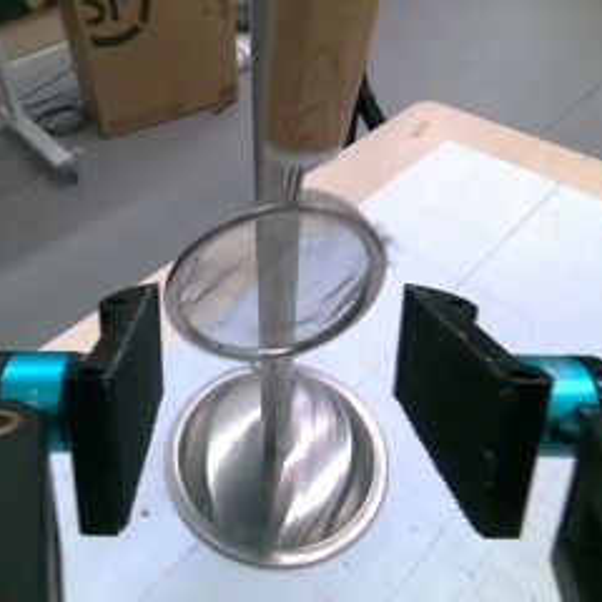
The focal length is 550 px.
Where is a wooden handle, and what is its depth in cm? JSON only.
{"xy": [319, 28], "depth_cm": 15.3}
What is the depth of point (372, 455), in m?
0.36
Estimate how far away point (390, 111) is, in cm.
190.2
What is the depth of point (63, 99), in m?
2.02
